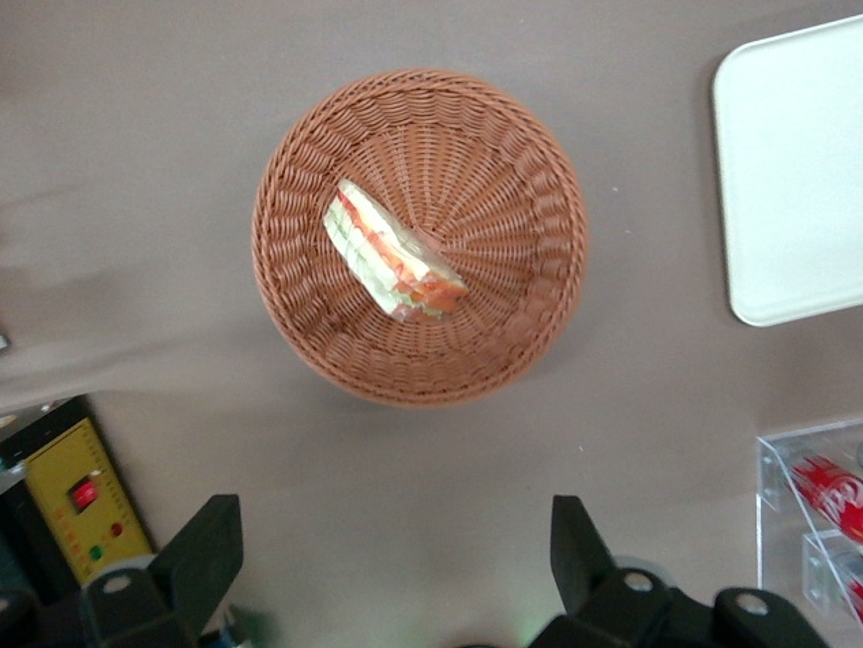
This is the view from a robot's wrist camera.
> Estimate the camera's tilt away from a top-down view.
around 14°
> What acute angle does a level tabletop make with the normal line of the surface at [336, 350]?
around 28°
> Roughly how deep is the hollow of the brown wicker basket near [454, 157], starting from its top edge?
around 4.1 centimetres
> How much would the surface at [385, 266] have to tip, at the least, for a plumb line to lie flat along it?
around 45°
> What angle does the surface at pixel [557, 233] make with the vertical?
around 33°
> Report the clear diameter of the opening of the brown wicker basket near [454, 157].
around 27.5 centimetres
